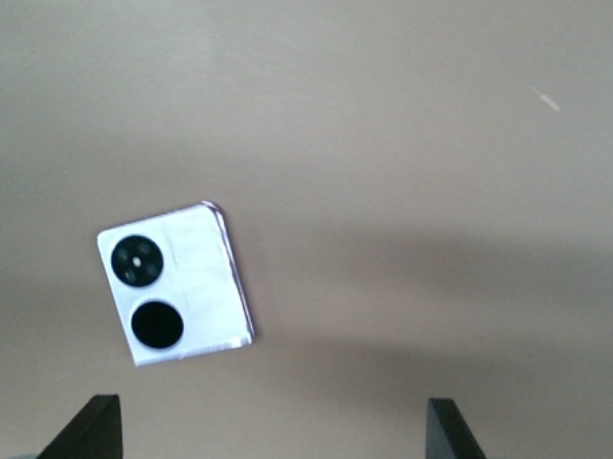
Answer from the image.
[INFO] pixel (x=337, y=254) distance from viewpoint (m): 0.31
[INFO] distance from camera to pixel (x=234, y=364) (m): 0.33
[INFO] pixel (x=593, y=125) depth estimate (m): 0.29
[INFO] camera-to-pixel (x=381, y=207) distance (m): 0.30
